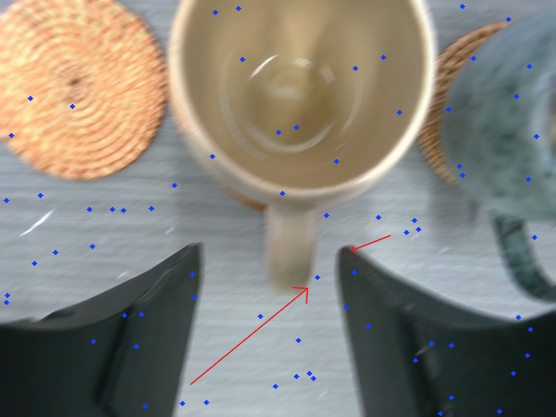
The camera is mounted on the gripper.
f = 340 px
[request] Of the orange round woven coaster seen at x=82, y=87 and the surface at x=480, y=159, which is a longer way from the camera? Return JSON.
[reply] {"value": "orange round woven coaster seen at x=82, y=87"}
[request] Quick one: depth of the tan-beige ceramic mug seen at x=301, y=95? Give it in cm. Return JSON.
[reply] {"value_cm": 19.1}
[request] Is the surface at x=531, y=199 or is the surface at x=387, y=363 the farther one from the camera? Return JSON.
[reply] {"value": "surface at x=531, y=199"}
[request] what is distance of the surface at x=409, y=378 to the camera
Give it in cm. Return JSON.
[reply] {"value_cm": 7.2}
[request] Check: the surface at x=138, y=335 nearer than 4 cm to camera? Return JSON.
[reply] {"value": false}
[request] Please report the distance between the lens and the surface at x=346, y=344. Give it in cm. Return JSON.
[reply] {"value_cm": 22.3}
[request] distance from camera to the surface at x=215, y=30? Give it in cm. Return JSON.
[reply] {"value_cm": 12.6}
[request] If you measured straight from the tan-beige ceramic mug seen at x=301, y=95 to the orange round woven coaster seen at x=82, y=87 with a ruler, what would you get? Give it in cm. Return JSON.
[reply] {"value_cm": 12.6}
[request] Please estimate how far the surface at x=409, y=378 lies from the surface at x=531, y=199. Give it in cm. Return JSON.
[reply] {"value_cm": 10.6}
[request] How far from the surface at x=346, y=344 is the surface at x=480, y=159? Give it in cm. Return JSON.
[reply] {"value_cm": 14.0}
